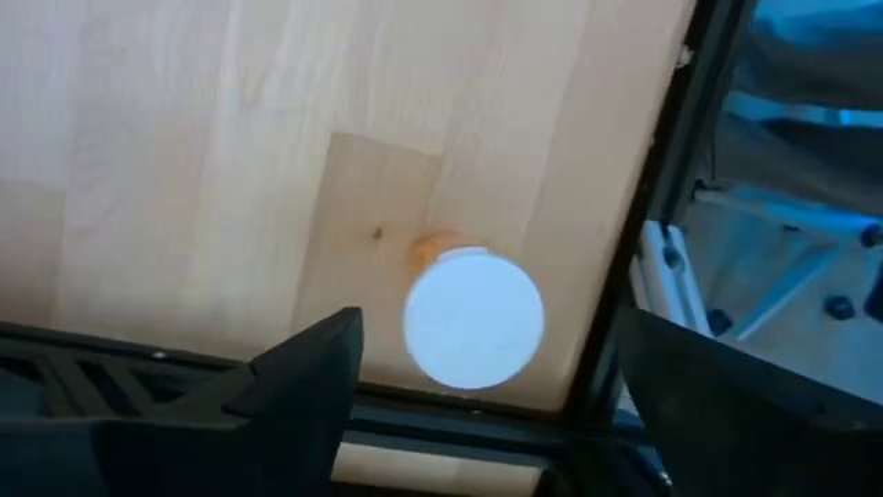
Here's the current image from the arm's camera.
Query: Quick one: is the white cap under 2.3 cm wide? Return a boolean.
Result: False
